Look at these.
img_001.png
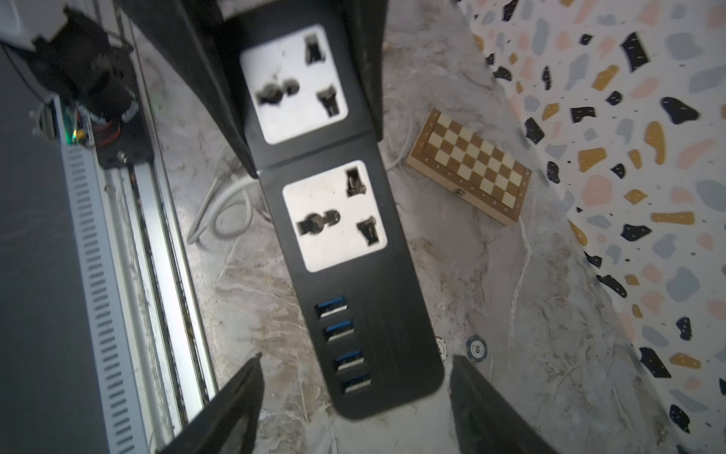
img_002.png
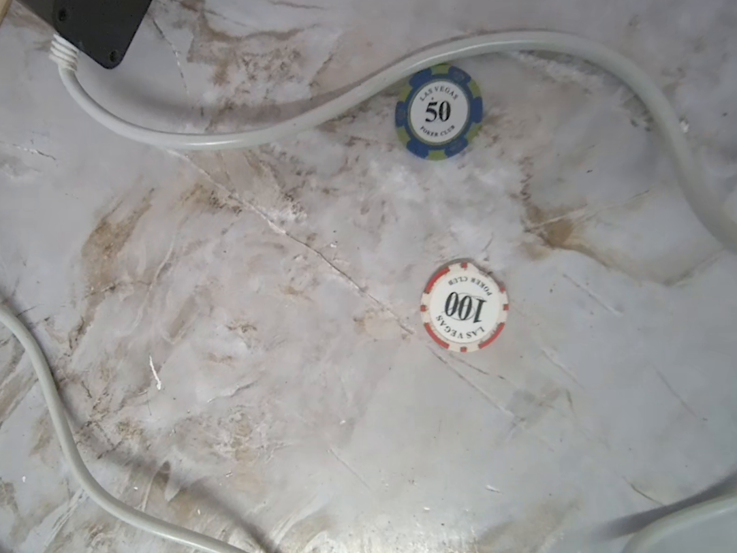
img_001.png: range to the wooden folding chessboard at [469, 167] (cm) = 49.5
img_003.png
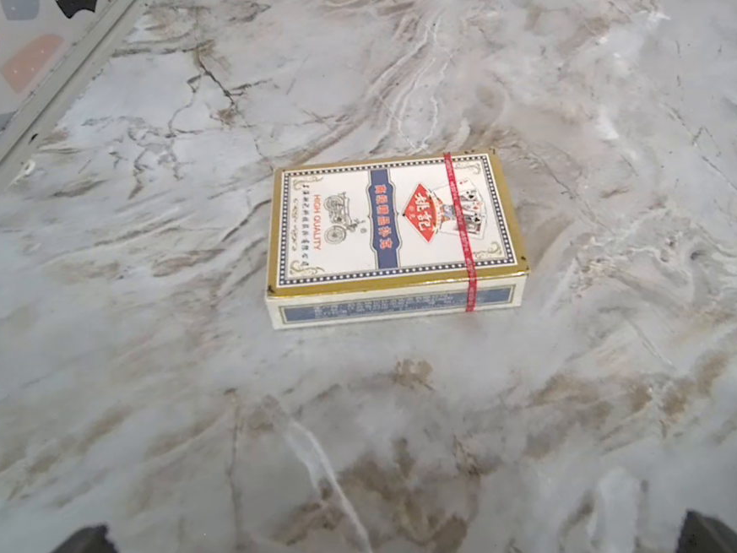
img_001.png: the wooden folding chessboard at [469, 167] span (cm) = 24.1
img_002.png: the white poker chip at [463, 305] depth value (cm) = 21.8
